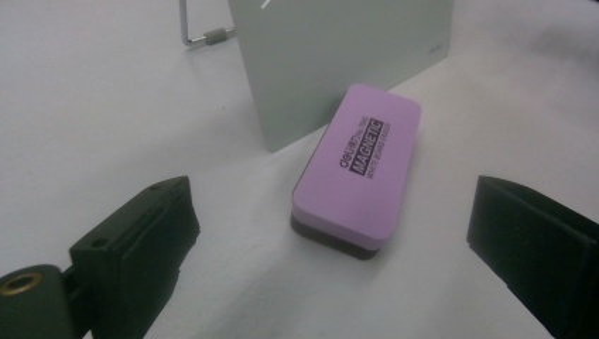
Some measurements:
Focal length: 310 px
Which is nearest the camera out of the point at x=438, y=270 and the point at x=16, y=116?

The point at x=438, y=270.

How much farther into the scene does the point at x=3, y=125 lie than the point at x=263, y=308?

5.7 centimetres.

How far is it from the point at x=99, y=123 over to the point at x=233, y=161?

9.9 centimetres.

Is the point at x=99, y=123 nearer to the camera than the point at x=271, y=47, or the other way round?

The point at x=271, y=47.

